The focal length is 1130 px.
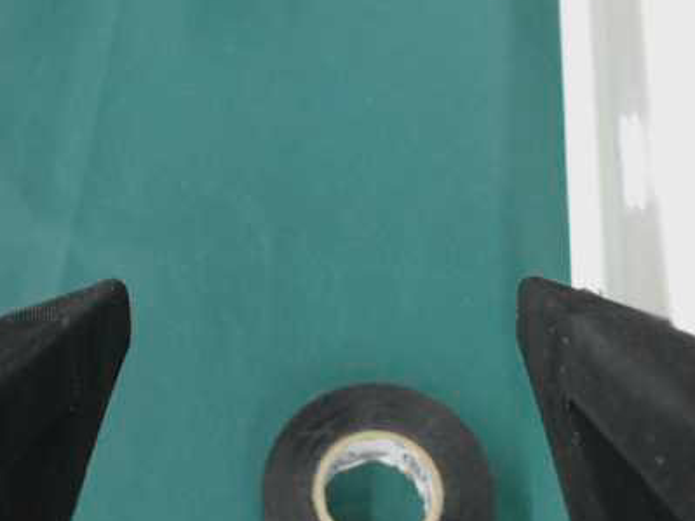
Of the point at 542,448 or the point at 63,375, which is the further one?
the point at 542,448

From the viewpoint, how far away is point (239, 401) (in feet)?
1.119

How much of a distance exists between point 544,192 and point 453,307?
2.16 inches

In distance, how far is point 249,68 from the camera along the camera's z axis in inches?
15.75

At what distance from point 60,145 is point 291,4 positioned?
100mm

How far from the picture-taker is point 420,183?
38.2 centimetres

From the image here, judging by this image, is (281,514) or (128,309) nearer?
(128,309)

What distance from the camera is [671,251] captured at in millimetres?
376

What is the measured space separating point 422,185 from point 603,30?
9.5cm

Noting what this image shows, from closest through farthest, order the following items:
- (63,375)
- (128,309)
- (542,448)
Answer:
(63,375) → (128,309) → (542,448)

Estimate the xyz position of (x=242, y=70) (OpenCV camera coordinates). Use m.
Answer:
(-0.037, -0.067, 0.400)

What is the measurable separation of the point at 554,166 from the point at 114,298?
26.4cm

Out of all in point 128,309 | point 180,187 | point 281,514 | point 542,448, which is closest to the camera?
point 128,309

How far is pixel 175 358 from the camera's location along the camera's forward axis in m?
0.346

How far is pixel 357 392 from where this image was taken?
0.329 meters

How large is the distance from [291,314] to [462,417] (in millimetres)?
62

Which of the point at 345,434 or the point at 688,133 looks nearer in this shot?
the point at 345,434

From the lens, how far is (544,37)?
1.360 ft

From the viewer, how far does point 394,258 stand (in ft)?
1.206

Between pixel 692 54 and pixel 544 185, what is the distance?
0.084 m

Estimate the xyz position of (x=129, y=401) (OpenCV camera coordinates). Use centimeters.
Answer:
(-6.5, 4.2, 33.9)

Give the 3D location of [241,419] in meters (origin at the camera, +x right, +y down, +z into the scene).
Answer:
(-0.032, 0.047, 0.339)

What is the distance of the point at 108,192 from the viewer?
1.223ft
